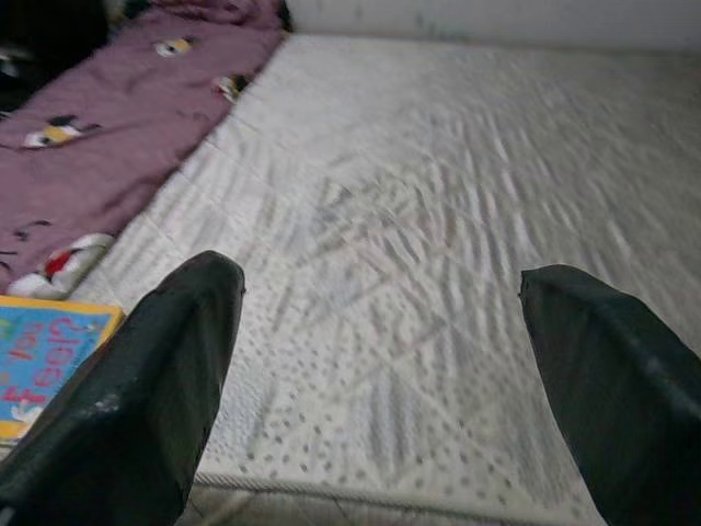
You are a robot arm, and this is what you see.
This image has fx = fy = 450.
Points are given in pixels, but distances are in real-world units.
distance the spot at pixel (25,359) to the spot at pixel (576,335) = 56.3 centimeters.
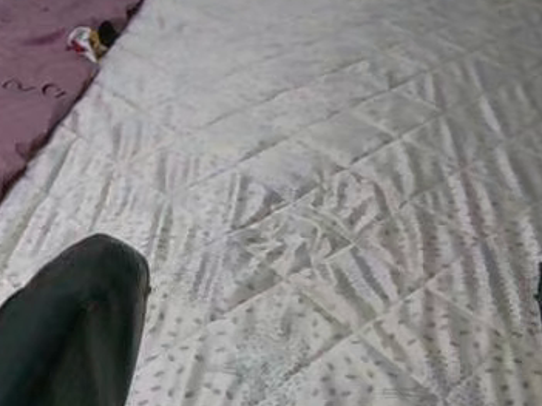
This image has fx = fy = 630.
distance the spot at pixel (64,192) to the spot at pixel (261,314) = 29.5 centimeters.
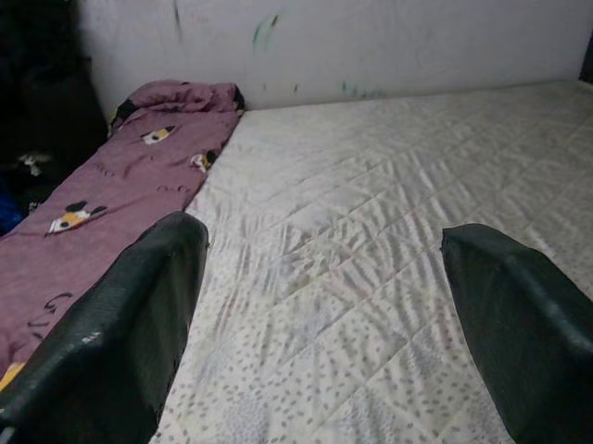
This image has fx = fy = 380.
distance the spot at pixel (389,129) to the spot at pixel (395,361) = 83.2 centimeters.
